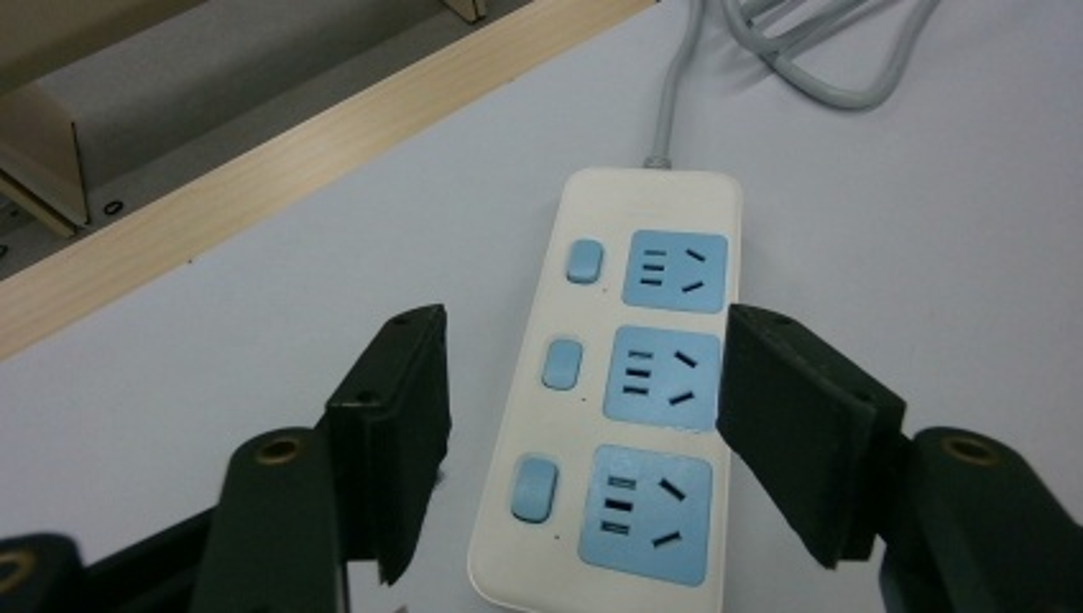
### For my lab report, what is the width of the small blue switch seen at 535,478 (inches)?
0.5 inches

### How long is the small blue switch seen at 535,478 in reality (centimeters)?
1.9 centimeters

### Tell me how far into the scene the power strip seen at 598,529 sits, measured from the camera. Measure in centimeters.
15.6 centimeters

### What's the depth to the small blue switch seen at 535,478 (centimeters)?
16.4 centimeters

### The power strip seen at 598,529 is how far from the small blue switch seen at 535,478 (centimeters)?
2.3 centimeters

